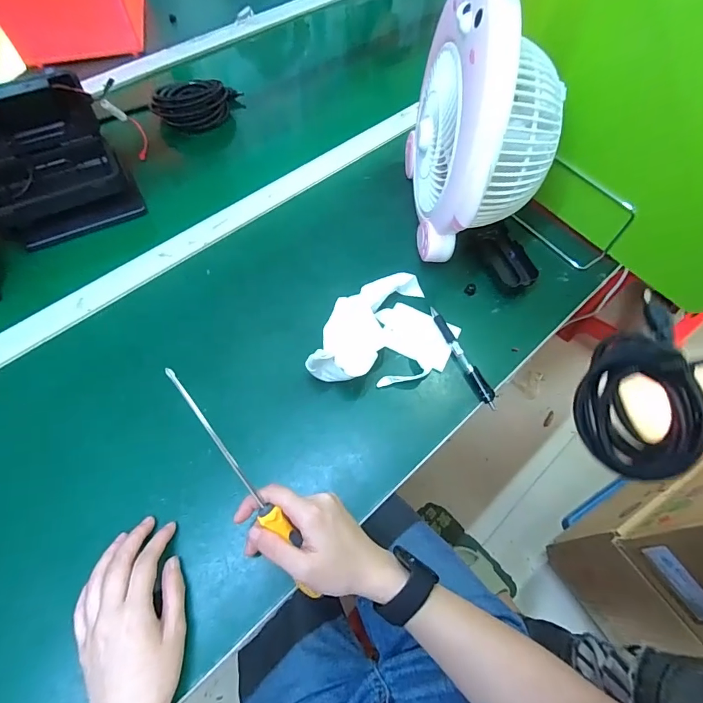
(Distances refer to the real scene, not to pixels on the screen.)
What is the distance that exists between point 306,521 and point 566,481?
87.3 centimetres

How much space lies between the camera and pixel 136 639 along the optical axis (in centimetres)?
32.4

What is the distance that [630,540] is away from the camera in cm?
63.1

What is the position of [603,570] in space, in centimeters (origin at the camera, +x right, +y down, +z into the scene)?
(45.1, 39.2, 74.7)

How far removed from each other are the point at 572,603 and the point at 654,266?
0.806m

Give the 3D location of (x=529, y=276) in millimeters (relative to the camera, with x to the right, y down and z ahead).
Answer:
(231, -97, 543)

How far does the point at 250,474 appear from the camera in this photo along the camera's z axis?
421mm

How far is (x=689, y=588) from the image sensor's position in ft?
1.872

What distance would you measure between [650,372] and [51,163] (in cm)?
75.9

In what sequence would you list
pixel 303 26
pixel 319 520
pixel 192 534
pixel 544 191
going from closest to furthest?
1. pixel 319 520
2. pixel 192 534
3. pixel 544 191
4. pixel 303 26

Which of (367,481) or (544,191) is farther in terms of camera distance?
(544,191)

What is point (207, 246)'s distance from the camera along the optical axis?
0.558 meters

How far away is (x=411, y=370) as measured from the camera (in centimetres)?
48.8

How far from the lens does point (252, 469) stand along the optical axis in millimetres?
425

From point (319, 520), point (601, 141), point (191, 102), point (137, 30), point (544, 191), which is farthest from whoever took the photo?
point (137, 30)

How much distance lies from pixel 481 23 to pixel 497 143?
0.334 feet

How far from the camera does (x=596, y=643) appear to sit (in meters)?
0.680

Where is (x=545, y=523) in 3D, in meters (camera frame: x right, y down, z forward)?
(0.473, 0.418, 1.016)

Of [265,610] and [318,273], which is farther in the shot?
[318,273]

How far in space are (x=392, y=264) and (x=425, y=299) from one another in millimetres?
67

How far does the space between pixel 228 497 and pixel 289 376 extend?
0.144 m

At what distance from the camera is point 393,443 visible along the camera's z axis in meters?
0.458

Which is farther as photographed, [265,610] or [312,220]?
[312,220]
